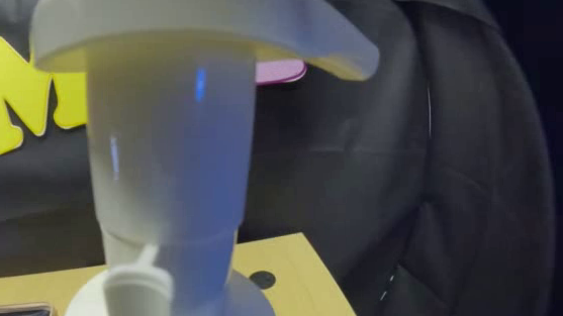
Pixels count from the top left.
Find out if the point at (421,252) is farther than 200 centimetres from the camera
A) No B) Yes
A)
Can you tell me which is farther away, the point at (373,300) or the point at (274,226)?
A) the point at (274,226) B) the point at (373,300)
B)
depth from camera for the point at (319,180)
A) 37 centimetres B) 82 centimetres C) 55 centimetres D) 120 centimetres
B)
Not the pixel distance, the real one: how far is the point at (312,142) from the point at (421,252)?
A) 51 centimetres B) 104 centimetres C) 25 centimetres D) 13 centimetres
A)
I need the actual distance from the point at (274,226) to the point at (398,149), not the on-screen one.
A) 20 centimetres B) 41 centimetres
B)
Could you estimate how far the point at (9,262) is from the camera?
A) 65 centimetres B) 132 centimetres
A)
